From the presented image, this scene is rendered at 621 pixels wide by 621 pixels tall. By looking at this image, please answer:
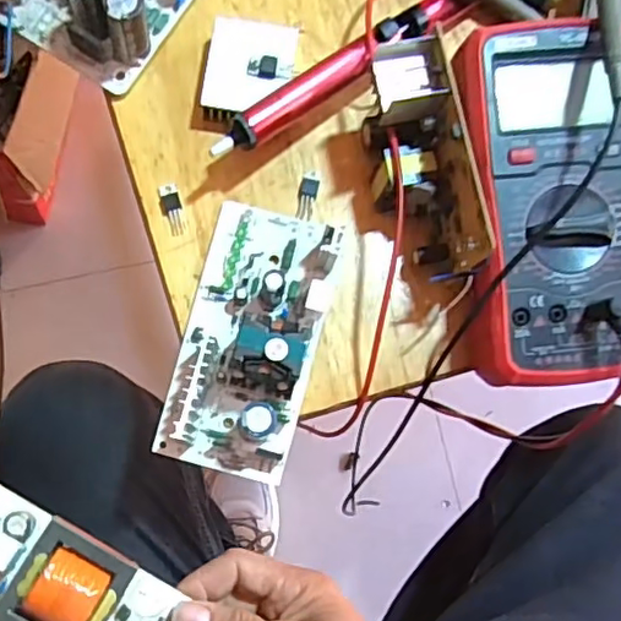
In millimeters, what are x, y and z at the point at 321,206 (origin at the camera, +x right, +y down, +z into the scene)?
(3, -55, 418)

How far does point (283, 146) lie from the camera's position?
1.398 feet

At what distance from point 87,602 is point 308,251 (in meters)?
0.220

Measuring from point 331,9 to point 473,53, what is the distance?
0.102m

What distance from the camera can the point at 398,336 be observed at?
405 mm

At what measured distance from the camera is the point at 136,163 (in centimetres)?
41.3

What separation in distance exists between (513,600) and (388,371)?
22.8 centimetres

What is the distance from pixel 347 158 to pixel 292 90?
0.168 ft

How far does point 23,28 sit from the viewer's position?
16.60 inches

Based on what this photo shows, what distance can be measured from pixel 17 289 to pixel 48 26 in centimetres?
57.4

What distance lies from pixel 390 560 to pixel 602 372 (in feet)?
2.004

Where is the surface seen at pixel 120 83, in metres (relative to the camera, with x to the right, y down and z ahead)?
(-0.112, -0.126, 0.420)

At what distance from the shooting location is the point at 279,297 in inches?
15.50

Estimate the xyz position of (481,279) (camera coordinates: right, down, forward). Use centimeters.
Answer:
(8.6, -1.2, 38.3)

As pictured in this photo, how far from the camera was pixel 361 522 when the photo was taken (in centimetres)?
91.0

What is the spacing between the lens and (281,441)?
0.374m

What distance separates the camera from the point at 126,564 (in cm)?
31.4

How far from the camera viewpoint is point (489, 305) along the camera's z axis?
0.379 m
